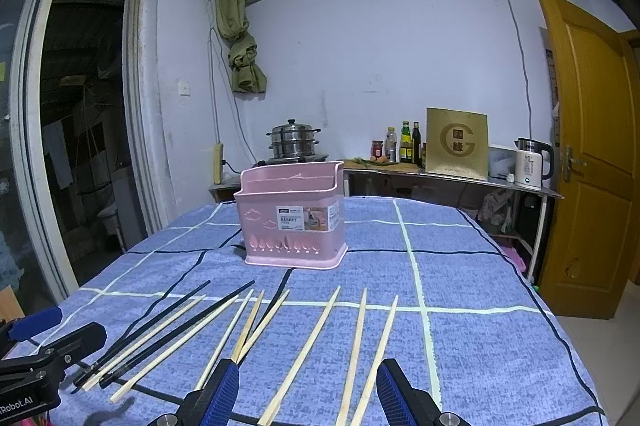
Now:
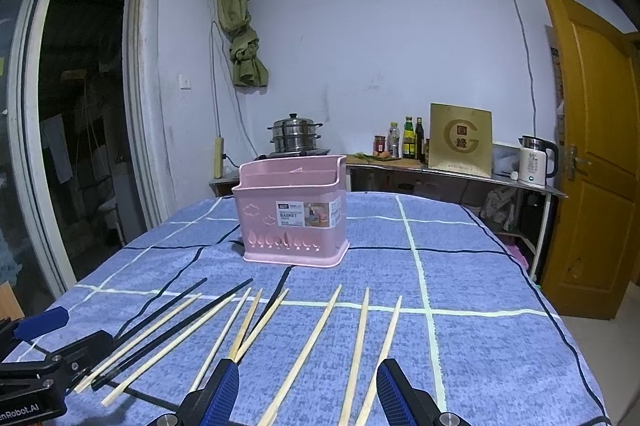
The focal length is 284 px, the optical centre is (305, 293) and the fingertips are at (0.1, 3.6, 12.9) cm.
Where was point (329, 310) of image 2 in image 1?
[328, 310]
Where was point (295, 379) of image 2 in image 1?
[297, 374]
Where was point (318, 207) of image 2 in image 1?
[317, 211]
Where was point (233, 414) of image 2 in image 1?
[238, 407]
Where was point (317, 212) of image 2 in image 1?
[316, 216]
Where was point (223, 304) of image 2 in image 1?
[226, 305]
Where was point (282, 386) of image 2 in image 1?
[284, 380]
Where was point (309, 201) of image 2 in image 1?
[308, 206]
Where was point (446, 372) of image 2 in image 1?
[440, 366]
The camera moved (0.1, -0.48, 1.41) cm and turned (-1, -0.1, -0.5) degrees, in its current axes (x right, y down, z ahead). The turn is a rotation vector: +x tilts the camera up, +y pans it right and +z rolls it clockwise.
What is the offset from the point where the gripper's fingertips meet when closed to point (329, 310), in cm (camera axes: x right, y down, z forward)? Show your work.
Match in image 1: (328, 310)
Lens distortion: small
Corrected for the turn = (328, 310) rotated by (1, 0.1, 0.5) degrees = (328, 305)
Shift in y = 305 - 310 = -5 px, too small to triangulate
Depth by eye ≈ 28.8 cm
Right of the camera = (x - centre x) × depth / focal length = (329 - 305) × 28.8 / 284 = 2.4 cm
Down from the camera = (y - centre y) × depth / focal length = (310 - 293) × 28.8 / 284 = 1.7 cm
From the fingertips = (right, down, depth) - fingertips = (2.4, 1.7, 28.8) - (0.1, 3.6, 12.9) = (2.3, -1.9, 15.9) cm
Between the fingers? no
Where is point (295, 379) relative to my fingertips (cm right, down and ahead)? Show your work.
Match in image 1: (297, 374)
Lens distortion: too large to triangulate
Depth by eye ≈ 21.8 cm
Right of the camera ≈ -0.8 cm
Down from the camera ≈ 6.8 cm
From the fingertips = (right, down, depth) - fingertips = (-0.8, 6.8, 21.8) - (0.1, 3.6, 12.9) = (-0.9, 3.2, 8.9) cm
Between the fingers? no
